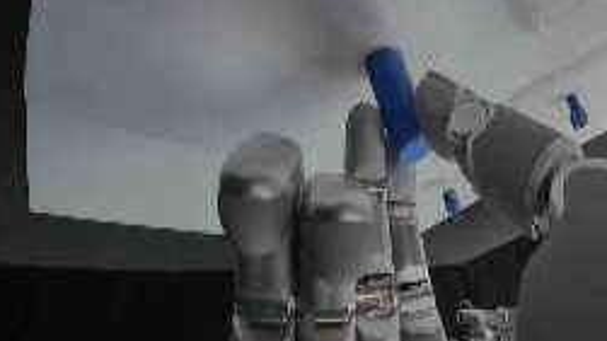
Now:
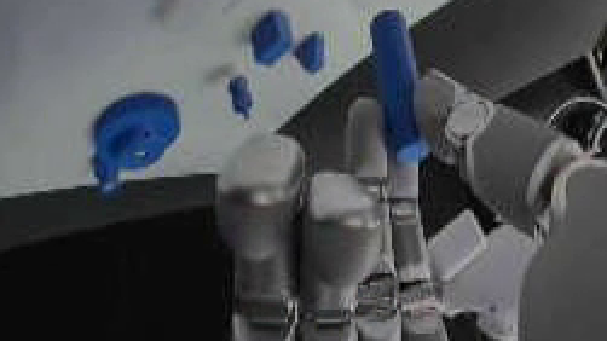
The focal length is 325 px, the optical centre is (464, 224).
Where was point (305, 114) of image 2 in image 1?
[461, 211]
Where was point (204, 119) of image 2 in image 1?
hidden
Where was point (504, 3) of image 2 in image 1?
out of view
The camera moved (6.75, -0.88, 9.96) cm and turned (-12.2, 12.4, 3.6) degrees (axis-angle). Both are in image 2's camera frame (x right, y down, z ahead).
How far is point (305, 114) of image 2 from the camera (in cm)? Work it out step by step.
Same point in image 1: (461, 211)
Lens distortion: too large to triangulate
Depth by eye ≈ 31.1 cm
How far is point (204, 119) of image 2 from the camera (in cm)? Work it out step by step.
Same point in image 1: hidden, so can't triangulate
Depth by eye ≈ 20.2 cm
